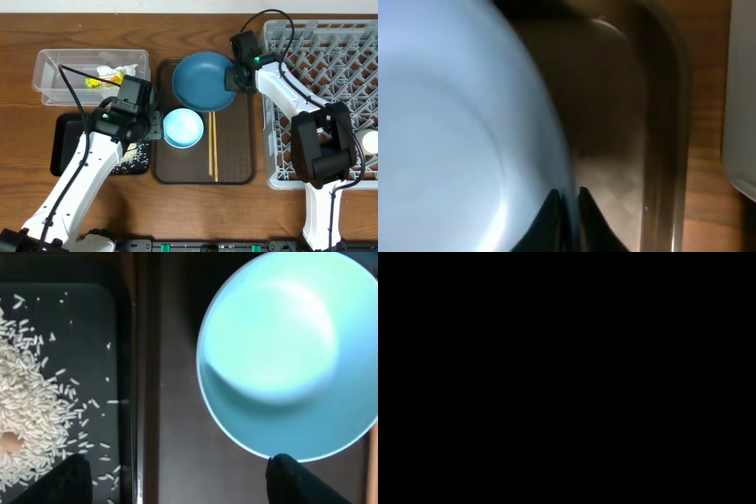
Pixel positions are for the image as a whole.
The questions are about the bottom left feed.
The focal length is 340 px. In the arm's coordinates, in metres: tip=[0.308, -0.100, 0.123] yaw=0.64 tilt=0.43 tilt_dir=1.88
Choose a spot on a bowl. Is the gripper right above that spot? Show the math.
Bowl: pixel (299, 352)
Where the gripper would land: (147, 392)
Gap right in the image: about 0.103 m
Gap up in the image: about 0.027 m
Image right, in the arm's axes = (cos(yaw), sin(yaw)) = (cos(0.64), sin(0.64)) = (0.802, 0.597)
Image up, in the arm's axes = (-sin(yaw), cos(yaw)) = (-0.597, 0.802)
Move = gap right * image right + gap up * image up = 0.103 * (0.802, 0.597) + 0.027 * (-0.597, 0.802) = (0.066, 0.083) m
Goal = tip + move = (0.308, -0.100) + (0.066, 0.083) = (0.374, -0.017) m
Length of the move = sqrt(0.066^2 + 0.083^2) = 0.106 m
Lined up (within 0.02 m)? 0.106 >= 0.02, so no
